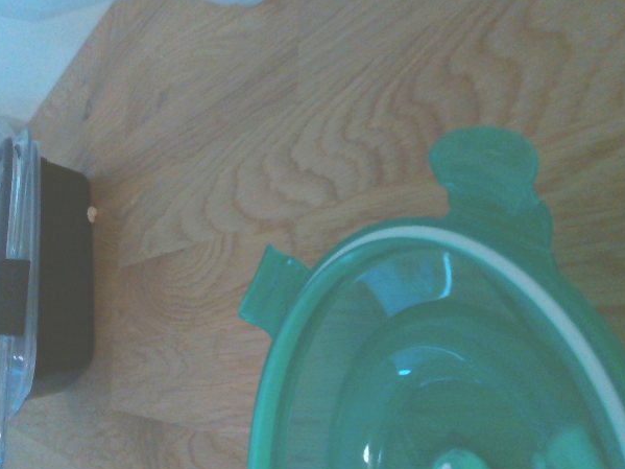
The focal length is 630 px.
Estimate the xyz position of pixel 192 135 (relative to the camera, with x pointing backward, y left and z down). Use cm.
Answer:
(-41.2, 7.8, -6.5)

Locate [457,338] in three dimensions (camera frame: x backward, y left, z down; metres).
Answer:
(-0.212, -0.048, 0.035)

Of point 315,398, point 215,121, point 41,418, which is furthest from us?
point 41,418

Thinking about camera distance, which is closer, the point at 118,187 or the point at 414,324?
the point at 414,324

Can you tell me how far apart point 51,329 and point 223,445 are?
0.22 m

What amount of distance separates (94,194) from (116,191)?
0.183 feet

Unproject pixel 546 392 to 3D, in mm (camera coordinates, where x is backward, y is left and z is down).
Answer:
(-186, -68, 46)

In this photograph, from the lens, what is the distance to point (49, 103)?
726 mm

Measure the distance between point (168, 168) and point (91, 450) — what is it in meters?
0.26

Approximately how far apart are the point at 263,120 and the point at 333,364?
144 millimetres

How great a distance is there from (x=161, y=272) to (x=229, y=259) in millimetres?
98

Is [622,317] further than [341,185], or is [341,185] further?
[341,185]

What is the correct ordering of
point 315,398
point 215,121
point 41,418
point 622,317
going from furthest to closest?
point 41,418, point 215,121, point 315,398, point 622,317

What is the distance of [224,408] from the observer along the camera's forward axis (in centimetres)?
35.2

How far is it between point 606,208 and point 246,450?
0.23m

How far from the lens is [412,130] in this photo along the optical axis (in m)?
0.24

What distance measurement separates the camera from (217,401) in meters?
0.36

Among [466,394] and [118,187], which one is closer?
[466,394]

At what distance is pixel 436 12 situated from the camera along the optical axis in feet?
0.78

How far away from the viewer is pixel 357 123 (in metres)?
0.27

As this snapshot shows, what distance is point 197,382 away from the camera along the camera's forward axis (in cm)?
38.2

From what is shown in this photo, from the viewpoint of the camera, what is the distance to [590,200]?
18.2 centimetres

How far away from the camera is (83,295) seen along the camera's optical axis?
0.53m
